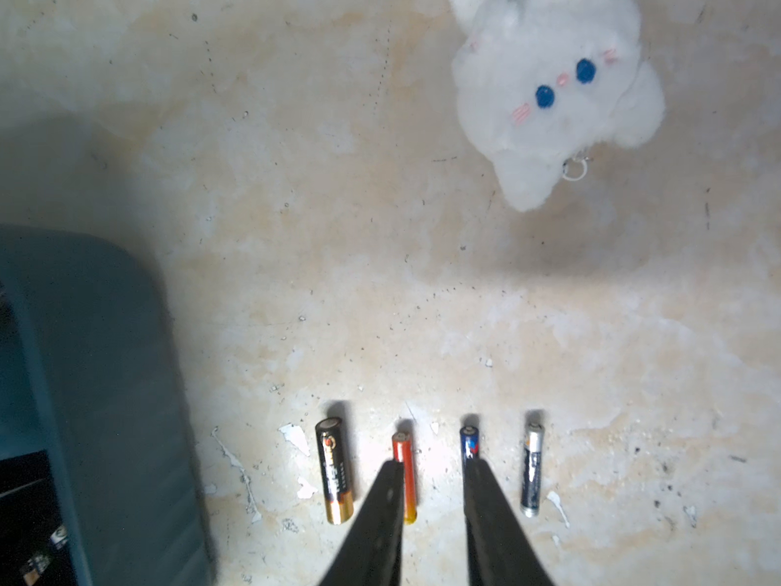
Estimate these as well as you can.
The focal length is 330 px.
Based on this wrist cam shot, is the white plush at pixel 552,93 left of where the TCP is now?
no
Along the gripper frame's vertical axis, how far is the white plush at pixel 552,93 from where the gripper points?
up 9.4 centimetres
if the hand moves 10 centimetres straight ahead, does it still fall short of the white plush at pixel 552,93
no
